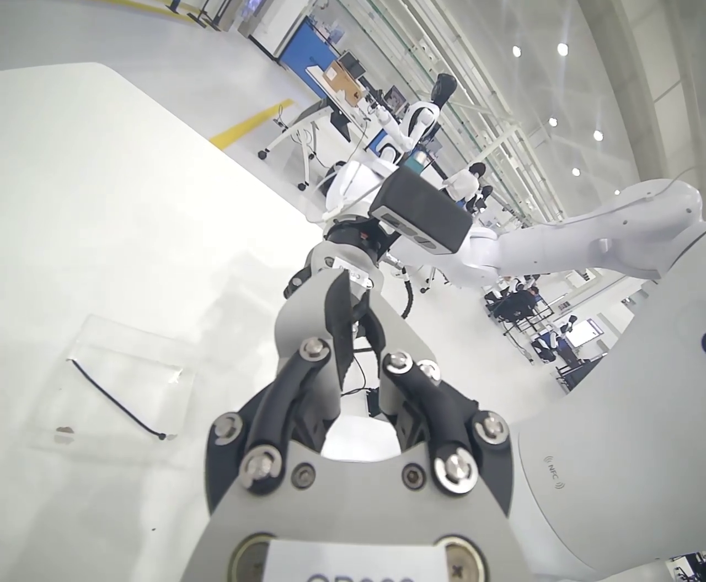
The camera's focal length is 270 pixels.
which farther the spot at pixel (180, 58) vs the spot at pixel (144, 554) ... spot at pixel (180, 58)
nearer to lens (the spot at pixel (447, 57) / the spot at pixel (396, 328)) ... spot at pixel (396, 328)
d(the spot at pixel (396, 328), the spot at pixel (412, 225)) (centimetres) ... 9
camera-to-spot at pixel (146, 22) distance (centimetres) ... 219
depth to the spot at pixel (563, 357) (centimetres) ... 468
the spot at pixel (412, 225) distance from viewpoint (centimetres) ... 17
